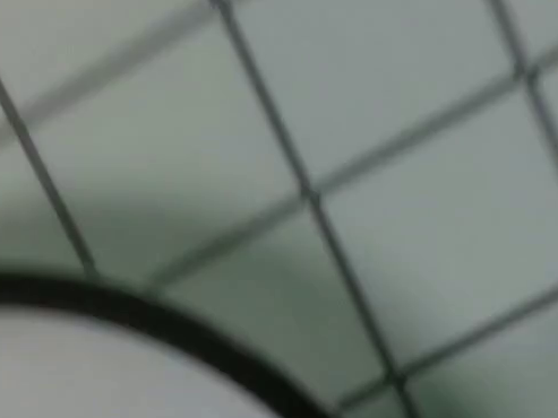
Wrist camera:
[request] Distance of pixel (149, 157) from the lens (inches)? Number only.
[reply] 8.2
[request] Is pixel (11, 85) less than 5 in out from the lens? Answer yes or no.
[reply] no
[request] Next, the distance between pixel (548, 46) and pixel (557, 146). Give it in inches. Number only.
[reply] 0.8
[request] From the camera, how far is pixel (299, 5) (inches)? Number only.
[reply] 8.0
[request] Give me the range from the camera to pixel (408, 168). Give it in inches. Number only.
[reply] 8.1
